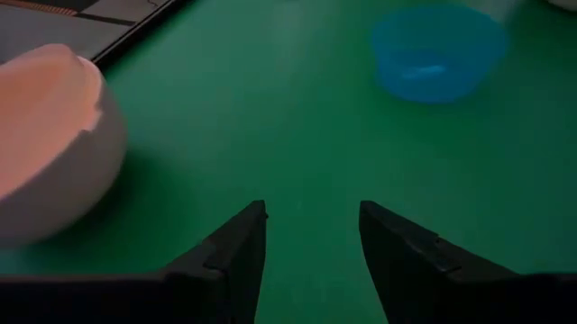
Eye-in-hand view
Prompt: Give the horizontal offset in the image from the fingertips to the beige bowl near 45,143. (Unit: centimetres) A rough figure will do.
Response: 19 cm to the left

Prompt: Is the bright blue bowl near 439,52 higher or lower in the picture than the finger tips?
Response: higher

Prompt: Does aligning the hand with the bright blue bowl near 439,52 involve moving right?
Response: yep

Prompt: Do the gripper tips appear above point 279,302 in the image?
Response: yep

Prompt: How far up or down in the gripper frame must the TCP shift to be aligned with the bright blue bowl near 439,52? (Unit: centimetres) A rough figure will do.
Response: 6 cm up

